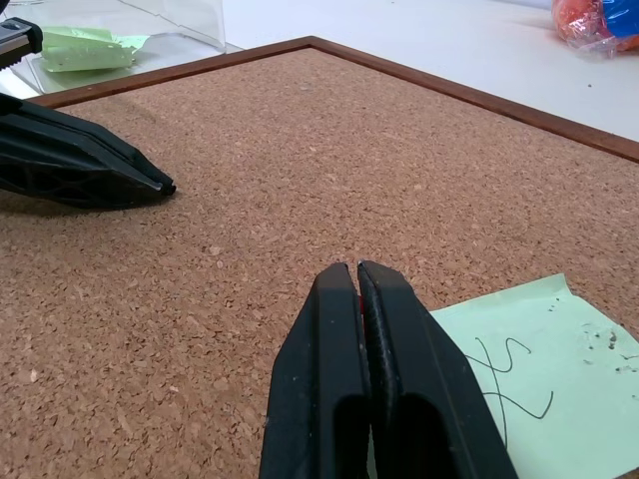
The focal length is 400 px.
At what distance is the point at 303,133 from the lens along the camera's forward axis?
19.7 centimetres

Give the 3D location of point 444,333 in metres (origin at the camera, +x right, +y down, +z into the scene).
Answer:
(0.024, 0.017, 0.071)

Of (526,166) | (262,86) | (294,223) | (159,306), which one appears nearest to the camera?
(159,306)

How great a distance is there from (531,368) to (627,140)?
0.156m

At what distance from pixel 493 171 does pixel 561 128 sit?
2.47 inches

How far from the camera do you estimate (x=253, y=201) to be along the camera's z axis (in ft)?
0.503

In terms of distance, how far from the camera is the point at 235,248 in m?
0.133

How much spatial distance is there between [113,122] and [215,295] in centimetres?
14.0

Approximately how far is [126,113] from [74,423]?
0.571 ft

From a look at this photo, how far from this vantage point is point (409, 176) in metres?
0.169

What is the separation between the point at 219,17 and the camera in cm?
32.1

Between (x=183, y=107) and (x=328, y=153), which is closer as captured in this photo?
(x=328, y=153)

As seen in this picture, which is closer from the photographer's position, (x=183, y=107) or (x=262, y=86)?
(x=183, y=107)

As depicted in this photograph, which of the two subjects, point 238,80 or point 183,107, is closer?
point 183,107

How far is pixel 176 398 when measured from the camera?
0.093 meters

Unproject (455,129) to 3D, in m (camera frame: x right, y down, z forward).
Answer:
(0.075, -0.058, 0.202)

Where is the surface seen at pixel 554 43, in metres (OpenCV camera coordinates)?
(0.223, -0.180, 0.353)

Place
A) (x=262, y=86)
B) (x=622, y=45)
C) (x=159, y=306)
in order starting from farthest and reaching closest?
1. (x=622, y=45)
2. (x=262, y=86)
3. (x=159, y=306)

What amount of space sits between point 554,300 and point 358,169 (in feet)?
0.297

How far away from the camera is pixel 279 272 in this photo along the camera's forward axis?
0.125 meters

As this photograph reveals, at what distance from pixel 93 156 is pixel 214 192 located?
44 mm

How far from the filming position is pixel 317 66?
0.274 metres

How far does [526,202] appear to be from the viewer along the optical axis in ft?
0.510
